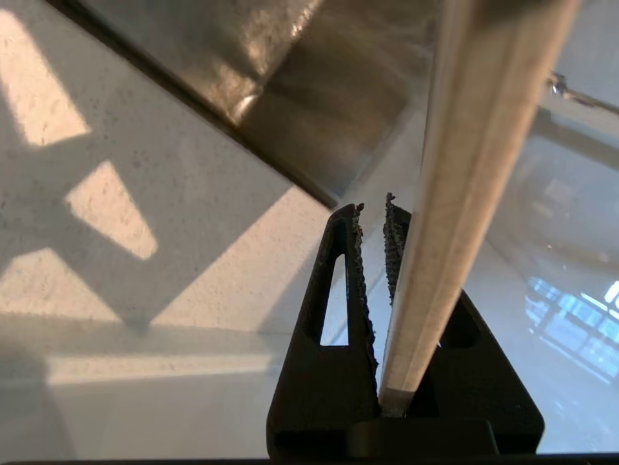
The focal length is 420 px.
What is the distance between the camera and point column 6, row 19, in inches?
7.0in
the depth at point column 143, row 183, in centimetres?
26.5cm
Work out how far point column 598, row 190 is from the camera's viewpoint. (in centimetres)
43.7cm
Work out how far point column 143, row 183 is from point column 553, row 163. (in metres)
0.434m
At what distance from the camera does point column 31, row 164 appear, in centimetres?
21.4cm
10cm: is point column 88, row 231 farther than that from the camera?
yes
